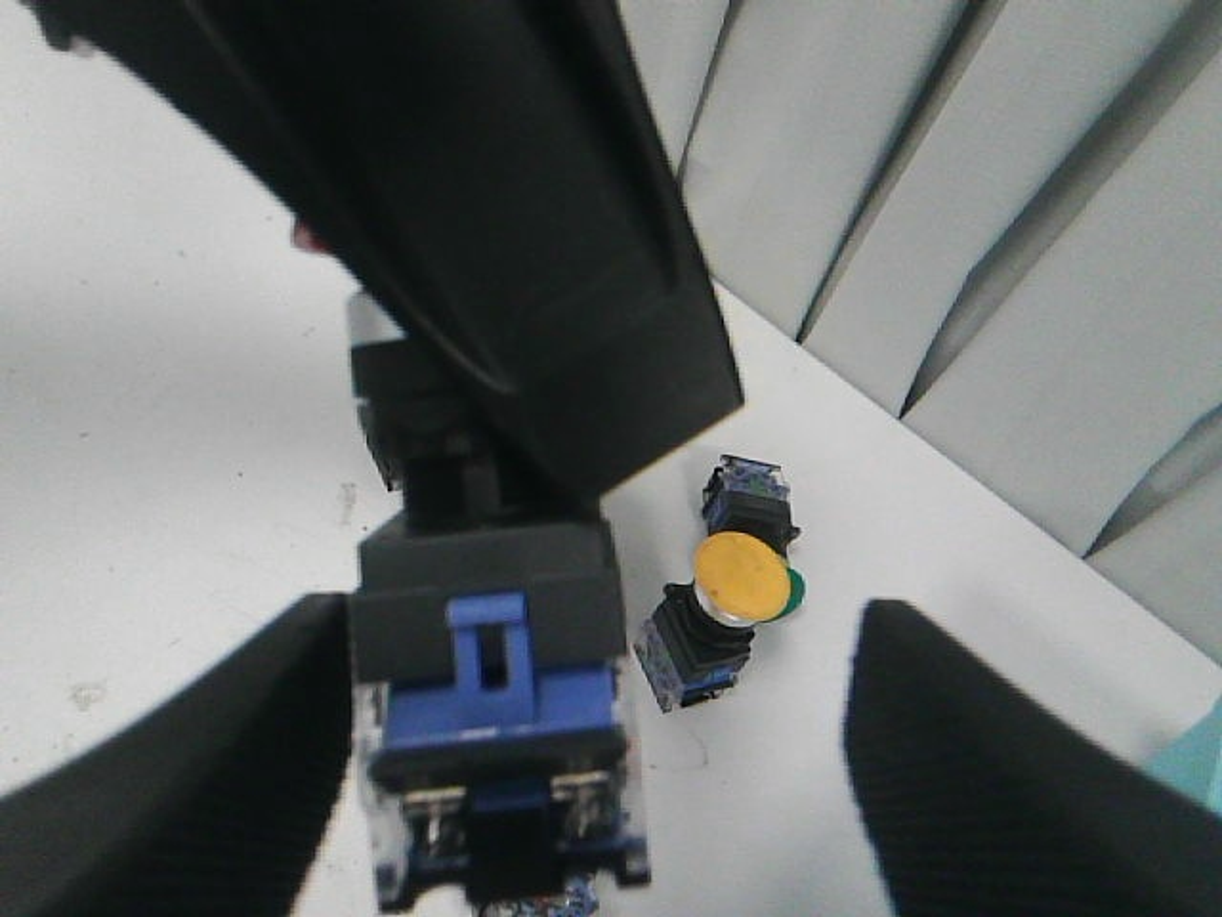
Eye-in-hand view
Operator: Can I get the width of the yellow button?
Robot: ~3.9 cm
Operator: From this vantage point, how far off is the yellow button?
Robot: ~35.8 cm
